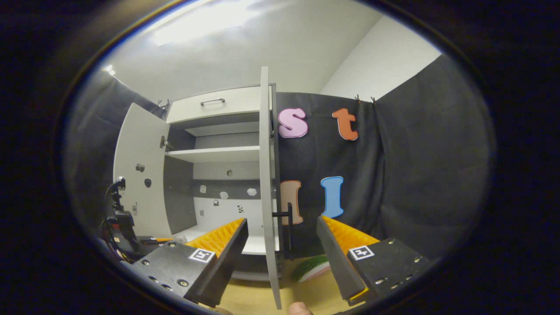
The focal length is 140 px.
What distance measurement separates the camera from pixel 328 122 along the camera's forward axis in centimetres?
86.7

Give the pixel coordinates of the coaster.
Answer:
(312, 267)

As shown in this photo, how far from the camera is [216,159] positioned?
646mm

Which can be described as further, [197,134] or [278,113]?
[278,113]

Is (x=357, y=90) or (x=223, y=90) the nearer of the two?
(x=223, y=90)

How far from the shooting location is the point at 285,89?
6.490 feet

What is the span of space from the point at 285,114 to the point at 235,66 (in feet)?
4.208

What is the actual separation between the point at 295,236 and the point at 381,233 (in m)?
0.655

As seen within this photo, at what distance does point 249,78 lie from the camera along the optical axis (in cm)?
161.3

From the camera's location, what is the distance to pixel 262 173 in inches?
8.46

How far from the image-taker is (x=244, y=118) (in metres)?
0.559

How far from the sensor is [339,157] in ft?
2.706

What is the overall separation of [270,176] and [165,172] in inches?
22.35

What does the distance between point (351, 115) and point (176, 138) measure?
3.684ft

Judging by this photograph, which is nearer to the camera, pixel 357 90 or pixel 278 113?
pixel 278 113

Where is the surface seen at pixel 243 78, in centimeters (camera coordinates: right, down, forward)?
(-52.1, -131.2, 159.9)

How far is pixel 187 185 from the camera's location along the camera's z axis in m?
0.653

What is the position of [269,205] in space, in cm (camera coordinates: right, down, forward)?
(-1.8, 7.8, 20.6)
